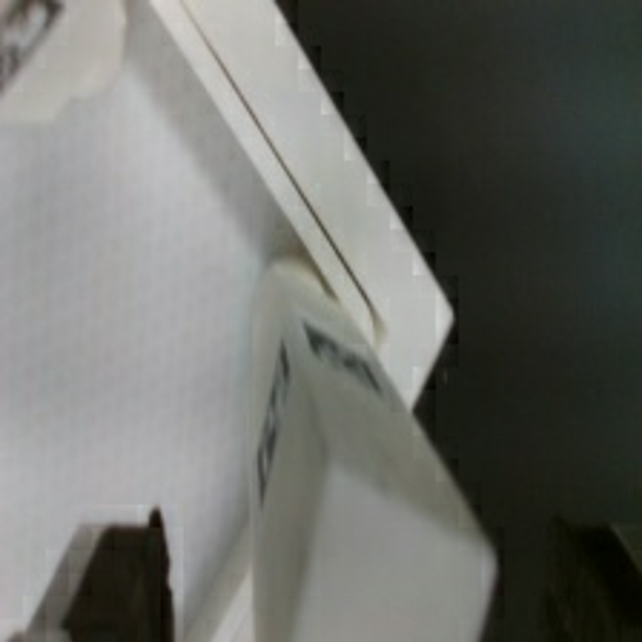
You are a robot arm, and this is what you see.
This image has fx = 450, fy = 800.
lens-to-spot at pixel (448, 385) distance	0.218 meters
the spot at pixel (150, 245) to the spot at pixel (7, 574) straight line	0.099 meters
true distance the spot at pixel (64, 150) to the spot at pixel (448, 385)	0.174 meters
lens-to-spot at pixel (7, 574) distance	0.189 meters
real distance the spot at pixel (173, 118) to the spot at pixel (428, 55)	0.108 meters
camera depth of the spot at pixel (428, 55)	0.196 meters
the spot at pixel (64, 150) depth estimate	0.174 meters
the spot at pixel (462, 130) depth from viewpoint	0.203 meters
